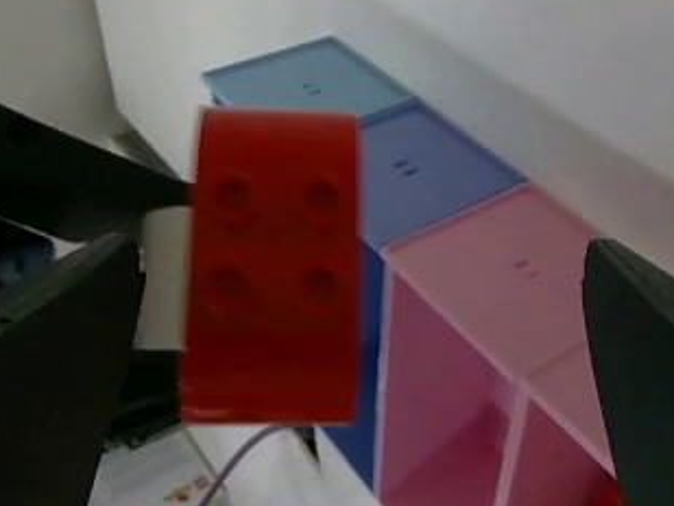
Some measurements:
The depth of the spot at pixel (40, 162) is 195 mm.
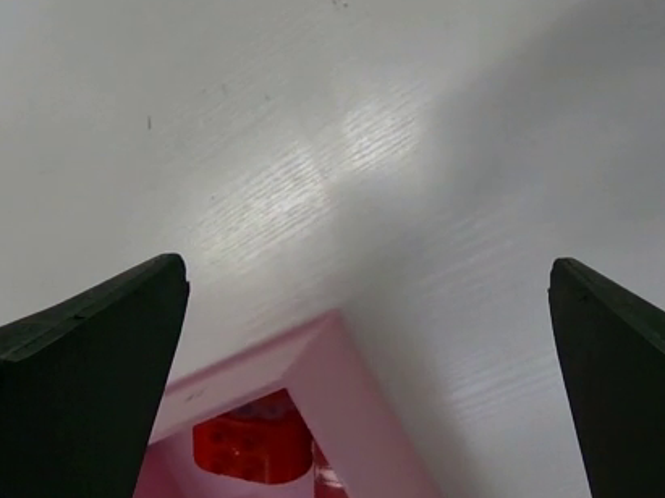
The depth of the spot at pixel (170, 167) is 334 mm.
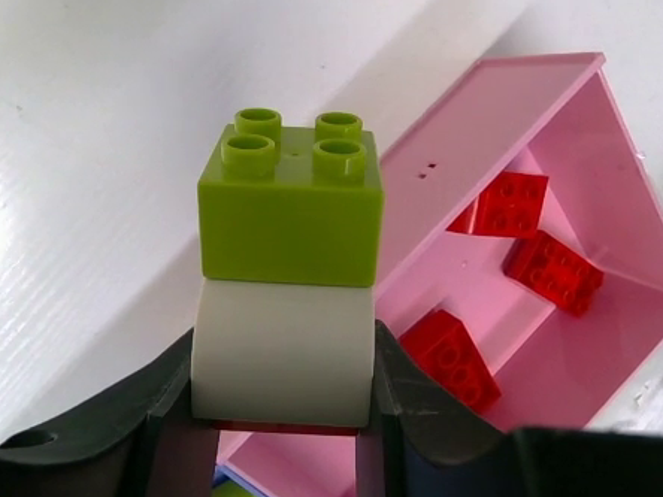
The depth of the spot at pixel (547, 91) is 250 mm.
